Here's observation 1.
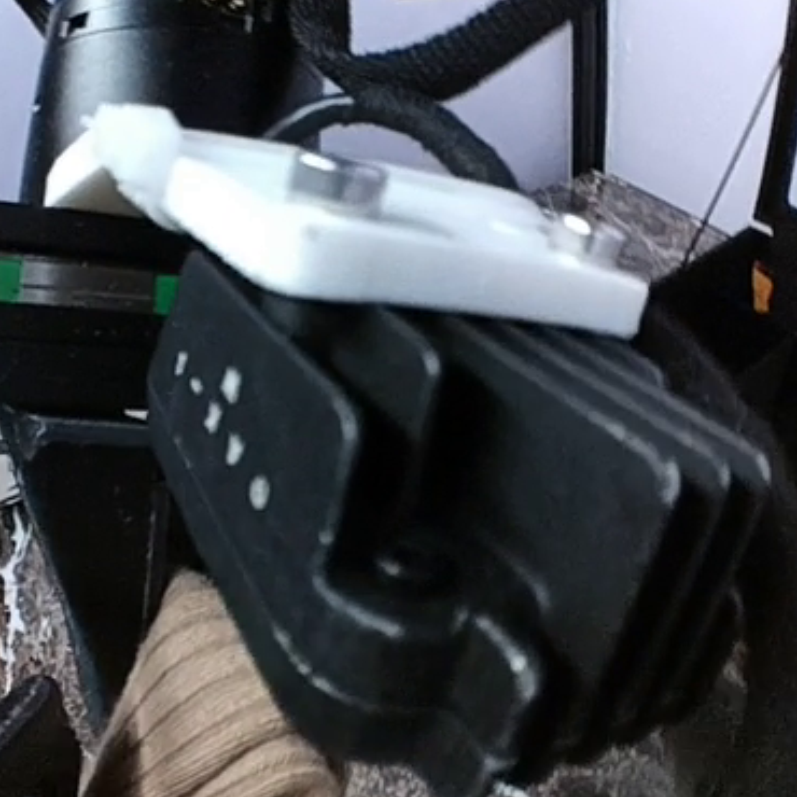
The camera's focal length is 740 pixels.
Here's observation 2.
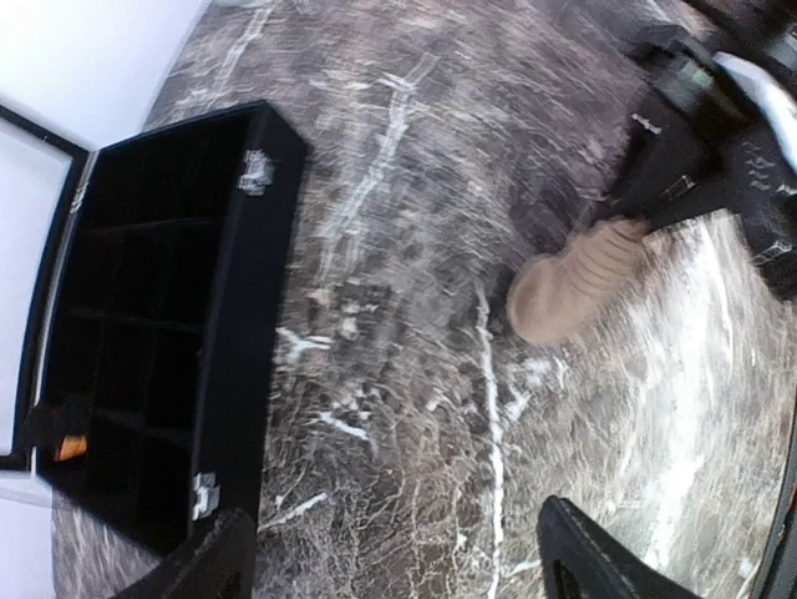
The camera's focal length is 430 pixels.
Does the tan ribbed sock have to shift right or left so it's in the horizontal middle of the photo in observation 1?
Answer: right
